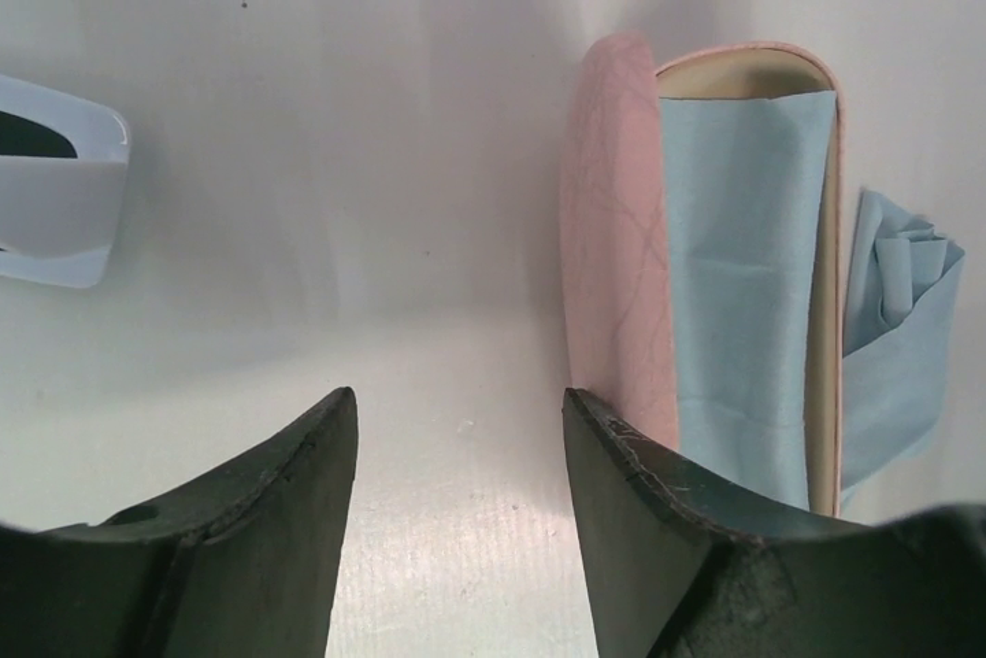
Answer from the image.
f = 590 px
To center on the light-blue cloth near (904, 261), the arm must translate right.
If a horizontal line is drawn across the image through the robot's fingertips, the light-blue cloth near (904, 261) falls above it.
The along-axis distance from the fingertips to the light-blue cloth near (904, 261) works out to 7 centimeters.
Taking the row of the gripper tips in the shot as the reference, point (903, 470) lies below it.
